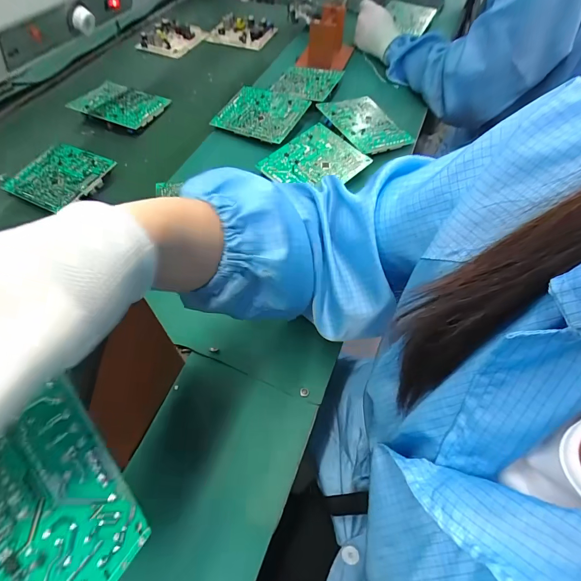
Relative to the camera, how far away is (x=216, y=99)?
94.8 centimetres

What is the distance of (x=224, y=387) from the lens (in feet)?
1.233

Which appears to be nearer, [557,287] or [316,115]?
[557,287]

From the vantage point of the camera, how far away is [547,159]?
19.3cm

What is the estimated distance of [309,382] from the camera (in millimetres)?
380

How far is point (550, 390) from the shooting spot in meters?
0.175

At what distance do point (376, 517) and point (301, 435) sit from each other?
113mm

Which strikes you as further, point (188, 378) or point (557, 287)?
point (188, 378)

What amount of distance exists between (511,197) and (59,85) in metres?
0.951

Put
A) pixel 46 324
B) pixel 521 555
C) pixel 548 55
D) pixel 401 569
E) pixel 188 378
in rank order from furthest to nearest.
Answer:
pixel 548 55 > pixel 188 378 > pixel 401 569 > pixel 521 555 > pixel 46 324

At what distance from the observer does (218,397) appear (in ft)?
1.210

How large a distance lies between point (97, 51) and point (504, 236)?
87.3cm

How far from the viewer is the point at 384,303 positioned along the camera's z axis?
30.4cm

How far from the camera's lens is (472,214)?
0.733 ft

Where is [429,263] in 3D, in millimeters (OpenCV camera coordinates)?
(99, -19, 252)

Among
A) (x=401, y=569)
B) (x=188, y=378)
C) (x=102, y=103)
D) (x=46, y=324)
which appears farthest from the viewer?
(x=102, y=103)

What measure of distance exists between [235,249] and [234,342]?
0.185 m

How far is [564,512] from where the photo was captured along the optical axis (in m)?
0.146

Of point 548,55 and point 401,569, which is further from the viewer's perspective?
point 548,55

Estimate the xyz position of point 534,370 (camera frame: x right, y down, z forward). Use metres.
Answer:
(0.125, 0.041, 0.182)

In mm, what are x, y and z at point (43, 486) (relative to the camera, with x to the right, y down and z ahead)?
(-106, 84, 152)

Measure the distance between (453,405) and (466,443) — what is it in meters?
0.022

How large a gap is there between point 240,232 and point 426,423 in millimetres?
179
